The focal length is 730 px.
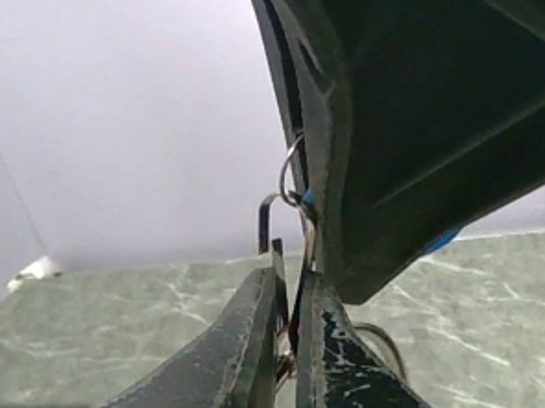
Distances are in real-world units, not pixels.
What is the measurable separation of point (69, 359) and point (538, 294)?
431mm

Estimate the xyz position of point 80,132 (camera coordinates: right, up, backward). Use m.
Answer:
(-0.216, 0.082, -0.837)

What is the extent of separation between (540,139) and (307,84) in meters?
0.051

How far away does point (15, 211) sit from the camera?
2.976ft

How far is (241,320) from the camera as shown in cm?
11.7

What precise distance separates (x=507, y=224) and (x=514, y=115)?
2.162 ft

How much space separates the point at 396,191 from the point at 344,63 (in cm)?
4.4

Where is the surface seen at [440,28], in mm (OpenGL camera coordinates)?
(26, 27, -109)

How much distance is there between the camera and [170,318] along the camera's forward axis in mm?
711

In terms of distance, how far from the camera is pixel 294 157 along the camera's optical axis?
14.3cm

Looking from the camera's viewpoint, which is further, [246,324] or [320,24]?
[246,324]

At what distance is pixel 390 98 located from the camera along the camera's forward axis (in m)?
0.117

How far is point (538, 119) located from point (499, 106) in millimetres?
17

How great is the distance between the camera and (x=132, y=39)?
0.764 metres

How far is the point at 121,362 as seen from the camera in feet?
2.178

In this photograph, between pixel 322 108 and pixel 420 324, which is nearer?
pixel 322 108

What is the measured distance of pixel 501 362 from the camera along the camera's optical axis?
1.713ft

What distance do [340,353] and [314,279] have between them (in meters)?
0.044

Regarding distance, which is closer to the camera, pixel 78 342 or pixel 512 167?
pixel 512 167

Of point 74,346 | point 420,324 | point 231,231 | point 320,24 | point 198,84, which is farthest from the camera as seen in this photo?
point 231,231

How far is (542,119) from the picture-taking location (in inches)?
5.19

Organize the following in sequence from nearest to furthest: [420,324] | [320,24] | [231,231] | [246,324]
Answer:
[320,24] → [246,324] → [420,324] → [231,231]

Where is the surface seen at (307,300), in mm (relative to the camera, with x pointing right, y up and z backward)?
(6, -17, -128)
